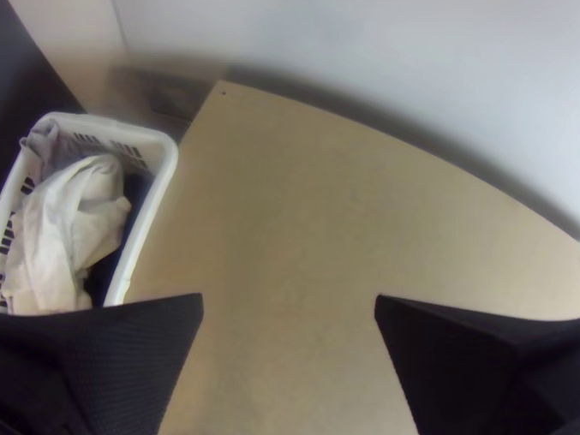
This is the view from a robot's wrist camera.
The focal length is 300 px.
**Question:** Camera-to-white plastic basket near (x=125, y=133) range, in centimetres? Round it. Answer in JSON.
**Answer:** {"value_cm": 44}

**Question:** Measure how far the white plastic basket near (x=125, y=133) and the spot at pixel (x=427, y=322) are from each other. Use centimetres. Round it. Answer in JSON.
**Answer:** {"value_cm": 52}

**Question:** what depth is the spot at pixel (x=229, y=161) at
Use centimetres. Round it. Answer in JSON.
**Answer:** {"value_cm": 44}

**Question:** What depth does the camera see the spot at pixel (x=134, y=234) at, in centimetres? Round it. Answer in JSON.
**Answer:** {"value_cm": 39}

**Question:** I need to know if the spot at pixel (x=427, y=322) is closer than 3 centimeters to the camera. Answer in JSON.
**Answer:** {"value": false}

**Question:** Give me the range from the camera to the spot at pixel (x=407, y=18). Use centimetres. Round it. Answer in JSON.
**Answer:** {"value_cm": 35}

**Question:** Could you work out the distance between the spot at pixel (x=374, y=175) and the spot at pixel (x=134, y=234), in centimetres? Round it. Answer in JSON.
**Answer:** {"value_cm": 38}

